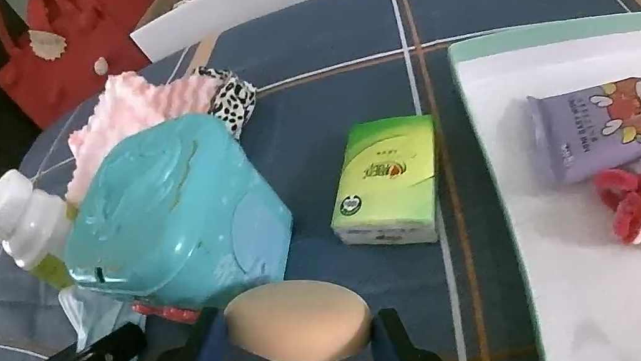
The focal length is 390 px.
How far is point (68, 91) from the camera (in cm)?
53.1
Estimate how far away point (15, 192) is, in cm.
19.6
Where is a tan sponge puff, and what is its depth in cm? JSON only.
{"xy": [297, 331], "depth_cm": 10.5}
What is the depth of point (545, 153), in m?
0.15
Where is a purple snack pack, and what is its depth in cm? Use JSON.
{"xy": [612, 135], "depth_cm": 12.6}
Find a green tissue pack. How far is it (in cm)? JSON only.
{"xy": [388, 182], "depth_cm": 17.1}
